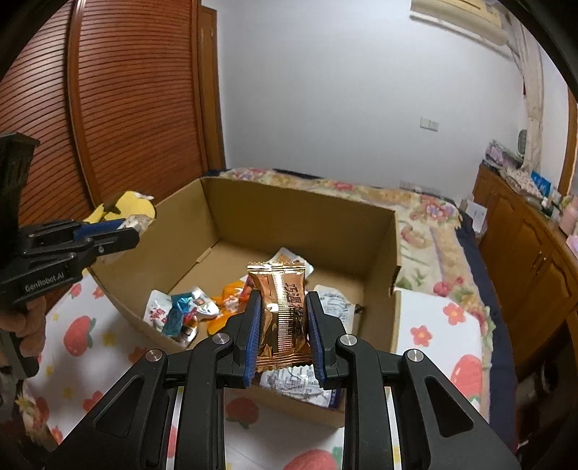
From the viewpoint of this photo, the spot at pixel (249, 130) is 2011 mm away.
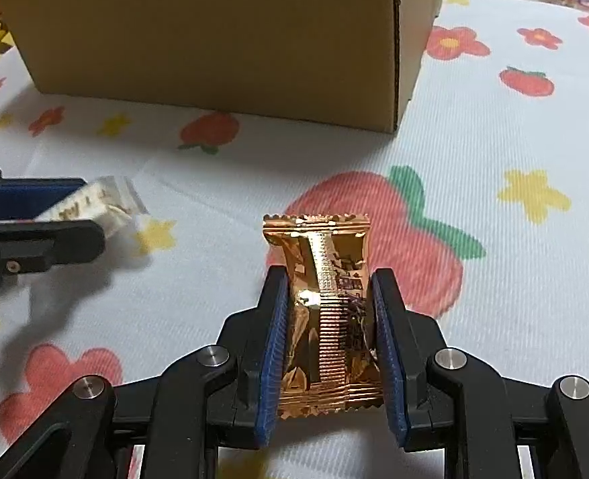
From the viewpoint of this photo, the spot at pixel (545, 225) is 144 mm away.
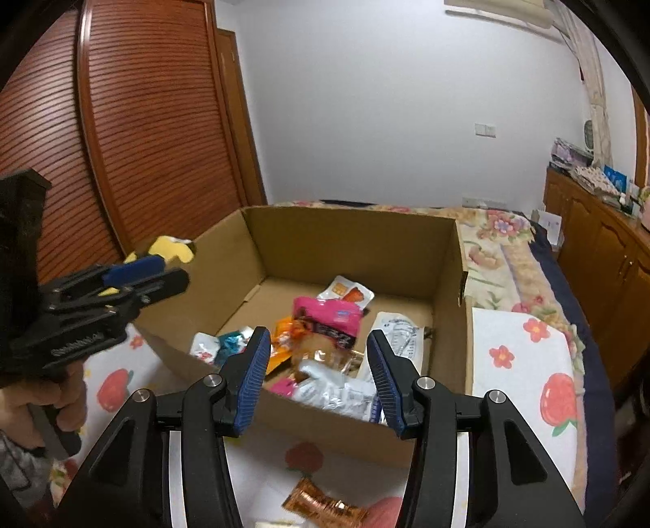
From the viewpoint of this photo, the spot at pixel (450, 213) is 1078 mm away.
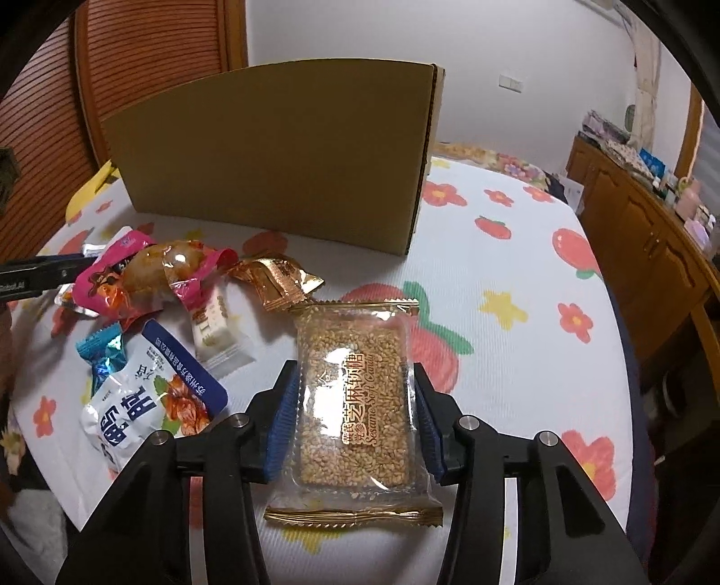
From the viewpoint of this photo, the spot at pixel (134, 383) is 102 mm away.
